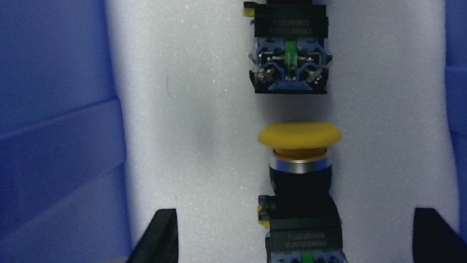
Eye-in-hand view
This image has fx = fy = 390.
How far to the left or right of where the gripper is pointing is the blue bin at (63, 211) in cm? No need to be exact. Answer in JSON. Count right as positive.
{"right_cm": -9}

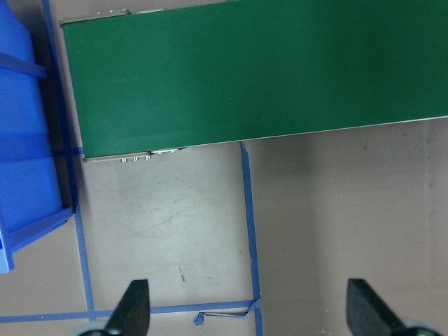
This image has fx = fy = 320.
How far to the left or right of where the gripper is pointing is the blue bin at (31, 210) in cm? No need to be exact. Answer in JSON. Positive means right.
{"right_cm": -24}

